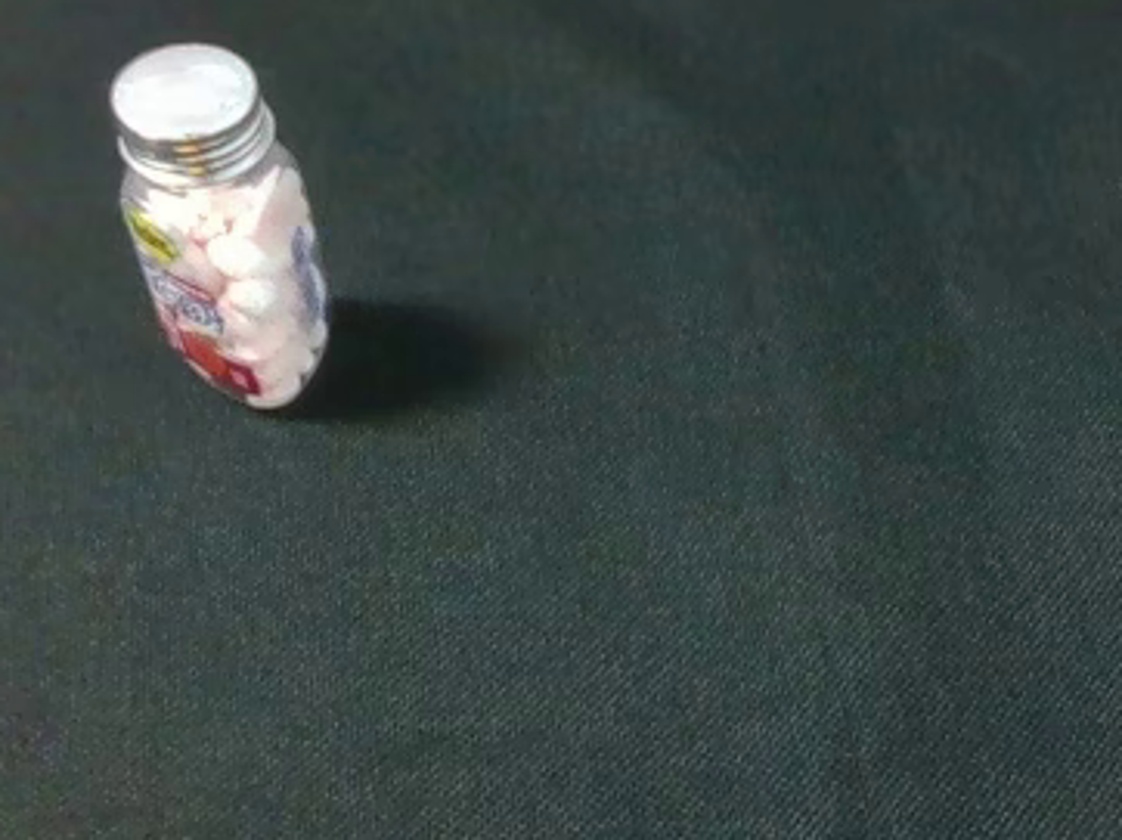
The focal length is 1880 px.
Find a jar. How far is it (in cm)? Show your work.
Position in the image: (215, 209)
Opposite edges: (163, 47), (281, 403)
Apparent span = √((281 − 163)² + (403 − 47)²) = 375 px
Real span ≈ 8.7 cm
Distance = focal length × real span / apparent span = 1880 × 8.7 / 375 = 43.6 cm
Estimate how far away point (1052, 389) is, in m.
0.486
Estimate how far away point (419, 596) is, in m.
0.439
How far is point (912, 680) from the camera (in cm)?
43.4
